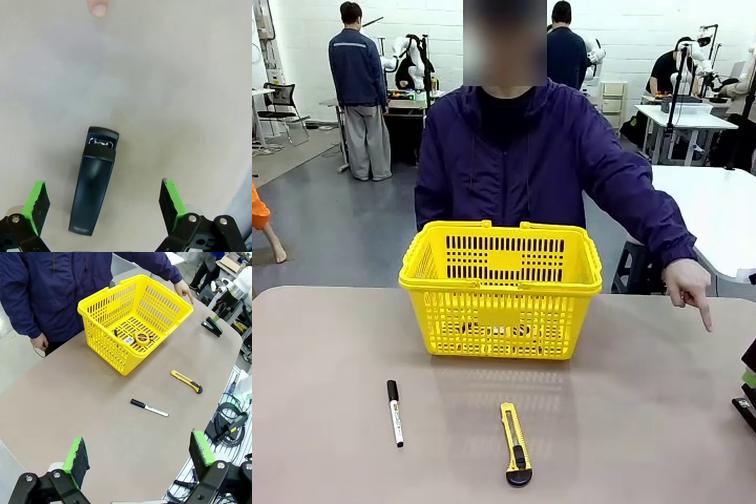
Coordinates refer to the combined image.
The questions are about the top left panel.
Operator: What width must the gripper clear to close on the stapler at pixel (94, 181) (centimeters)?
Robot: 2.6cm
